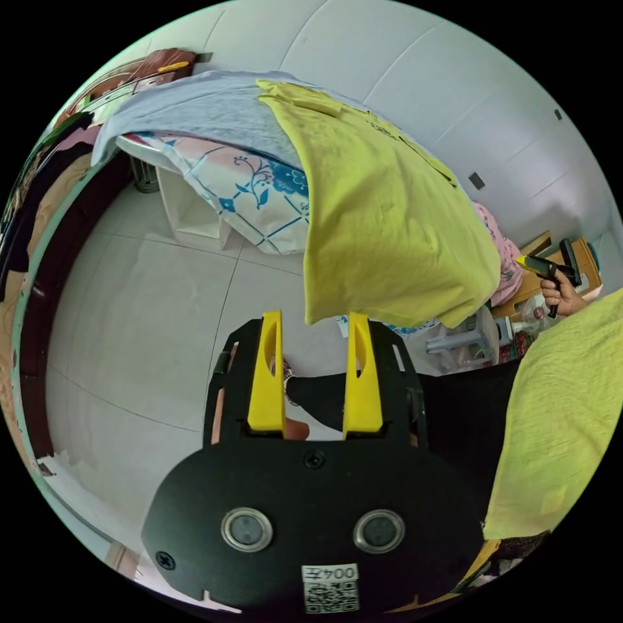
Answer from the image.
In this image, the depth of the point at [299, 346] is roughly 0.95 metres.
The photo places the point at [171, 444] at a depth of 0.56 metres.
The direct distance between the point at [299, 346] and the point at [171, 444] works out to 0.83 metres.
